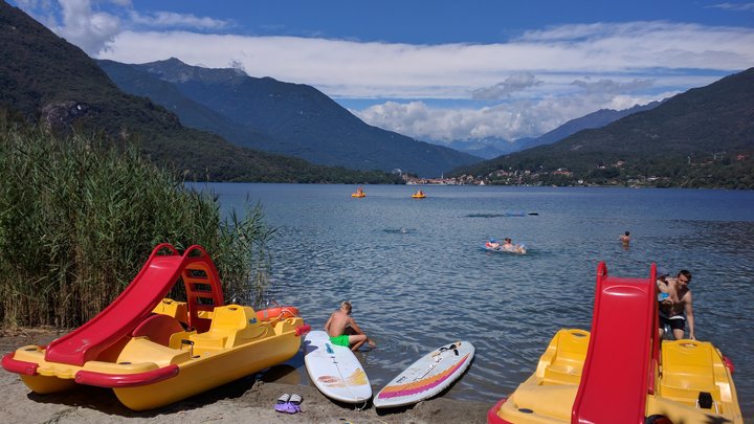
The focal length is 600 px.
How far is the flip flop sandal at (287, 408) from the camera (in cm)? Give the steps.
Endpoints: (274, 406), (300, 409)
Actual span ≈ 35.9 cm
Span in pixels = sqrt((300 - 274)^2 + (409 - 406)^2) = 26 px
Depth = focal length * actual span / span in pixels = 600 * 35.9 / 26 = 828.5 cm
